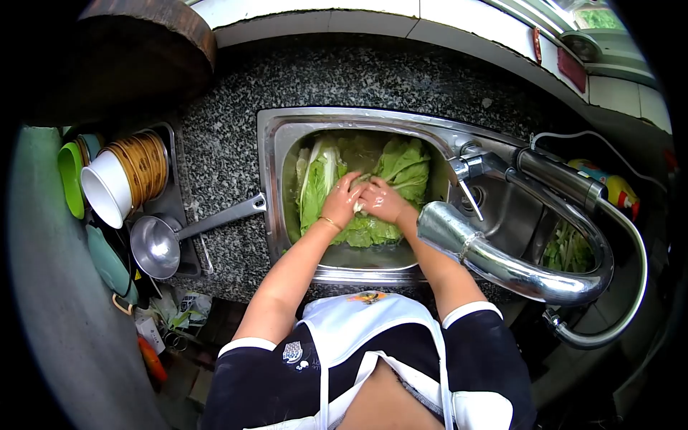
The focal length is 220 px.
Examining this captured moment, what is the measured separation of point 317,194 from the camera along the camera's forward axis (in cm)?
48.4

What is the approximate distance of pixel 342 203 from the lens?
0.45 m

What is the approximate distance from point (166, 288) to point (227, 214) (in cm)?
77.4

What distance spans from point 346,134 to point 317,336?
39.4cm

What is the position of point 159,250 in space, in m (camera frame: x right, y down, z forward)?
(-0.504, 0.073, 0.426)

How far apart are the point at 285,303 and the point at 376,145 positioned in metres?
0.37

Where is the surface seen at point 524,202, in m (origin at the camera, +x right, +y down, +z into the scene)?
(0.521, -0.062, 0.497)

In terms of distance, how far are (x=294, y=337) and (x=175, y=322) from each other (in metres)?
1.15

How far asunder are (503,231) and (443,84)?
0.50 metres

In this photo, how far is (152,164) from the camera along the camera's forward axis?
0.28 metres

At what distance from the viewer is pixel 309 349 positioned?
216mm

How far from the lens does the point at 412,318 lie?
0.20 meters

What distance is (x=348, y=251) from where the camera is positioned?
0.56 metres

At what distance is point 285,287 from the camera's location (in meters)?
0.33

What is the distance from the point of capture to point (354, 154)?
18.93 inches

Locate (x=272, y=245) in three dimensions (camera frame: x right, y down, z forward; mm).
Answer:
(-163, 47, 455)

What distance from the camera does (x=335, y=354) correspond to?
20.2 cm
